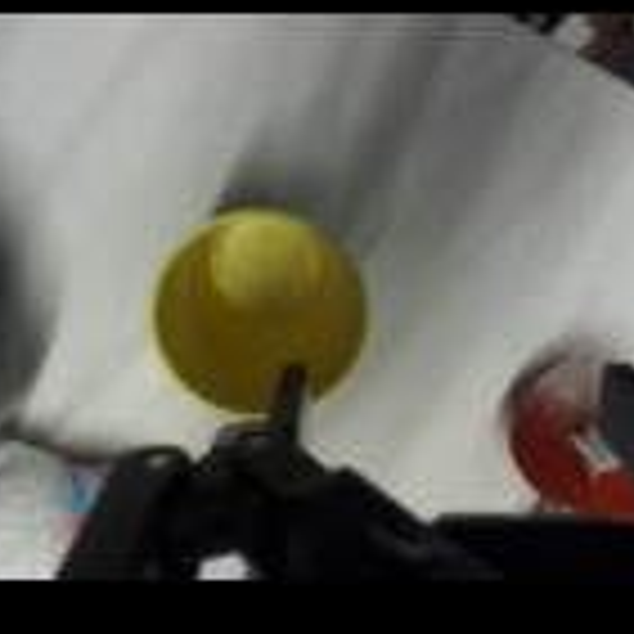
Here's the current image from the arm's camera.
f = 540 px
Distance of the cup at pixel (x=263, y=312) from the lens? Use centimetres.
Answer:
I'd say 27.6cm.
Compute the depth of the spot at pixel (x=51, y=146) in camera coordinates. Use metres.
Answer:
The camera is 0.251m from the spot at pixel (x=51, y=146).
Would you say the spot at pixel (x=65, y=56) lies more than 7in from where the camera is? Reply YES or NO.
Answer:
YES
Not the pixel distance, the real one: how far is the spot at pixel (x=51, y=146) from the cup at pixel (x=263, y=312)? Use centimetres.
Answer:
12.0cm or so.
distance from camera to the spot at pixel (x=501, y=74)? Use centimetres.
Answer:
About 25.1cm.
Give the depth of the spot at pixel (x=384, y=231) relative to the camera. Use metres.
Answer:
Roughly 0.272m from the viewpoint.
